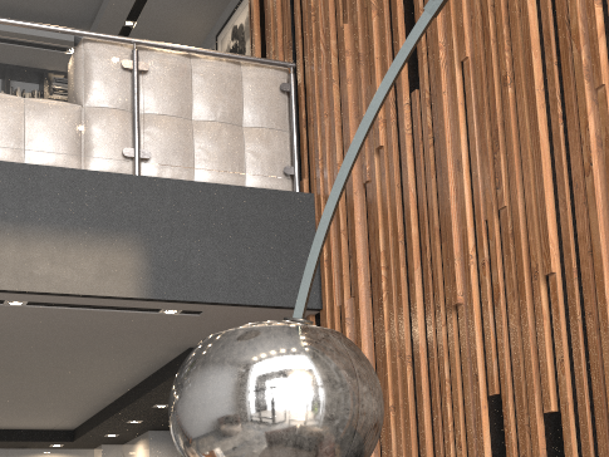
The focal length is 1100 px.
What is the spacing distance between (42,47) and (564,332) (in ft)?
9.82

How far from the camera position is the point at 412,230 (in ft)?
15.1

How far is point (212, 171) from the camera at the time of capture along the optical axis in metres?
5.56

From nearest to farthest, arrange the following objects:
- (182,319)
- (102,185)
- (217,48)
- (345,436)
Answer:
(345,436) → (102,185) → (182,319) → (217,48)

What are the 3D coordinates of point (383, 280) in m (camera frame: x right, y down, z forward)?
(0.35, 0.23, 4.83)

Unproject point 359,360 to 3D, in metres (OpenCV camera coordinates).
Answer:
(0.08, 0.19, 1.56)

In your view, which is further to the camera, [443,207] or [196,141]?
[196,141]

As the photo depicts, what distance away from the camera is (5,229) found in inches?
195

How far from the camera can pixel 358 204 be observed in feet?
16.9

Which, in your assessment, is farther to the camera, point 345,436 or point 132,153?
point 132,153

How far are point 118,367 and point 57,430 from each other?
267 cm

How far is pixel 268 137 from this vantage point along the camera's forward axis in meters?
5.71

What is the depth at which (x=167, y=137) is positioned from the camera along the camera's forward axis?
18.0 ft

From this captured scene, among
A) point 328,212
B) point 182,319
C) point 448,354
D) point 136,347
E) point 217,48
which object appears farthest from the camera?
point 217,48

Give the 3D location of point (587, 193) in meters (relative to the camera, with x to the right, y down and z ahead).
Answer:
(0.90, -0.11, 3.54)

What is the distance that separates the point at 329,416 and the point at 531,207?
248cm

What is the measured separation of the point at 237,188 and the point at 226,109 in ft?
1.48

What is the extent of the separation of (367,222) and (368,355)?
62cm

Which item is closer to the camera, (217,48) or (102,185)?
(102,185)

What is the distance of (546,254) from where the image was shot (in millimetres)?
3694

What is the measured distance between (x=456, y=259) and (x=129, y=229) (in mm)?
1686

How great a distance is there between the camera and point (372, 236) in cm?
498

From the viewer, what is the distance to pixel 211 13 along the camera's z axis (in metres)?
8.95
